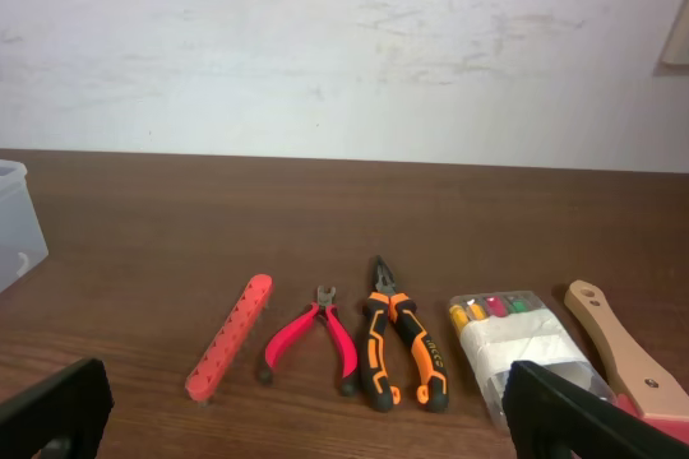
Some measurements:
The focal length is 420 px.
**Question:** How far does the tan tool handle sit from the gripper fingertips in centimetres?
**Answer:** 28.7 centimeters

